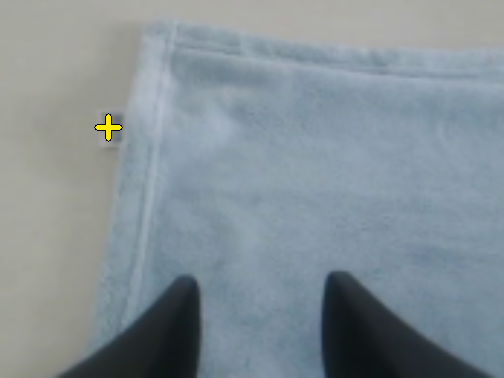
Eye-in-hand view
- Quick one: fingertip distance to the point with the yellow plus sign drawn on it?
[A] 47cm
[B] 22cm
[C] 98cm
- B
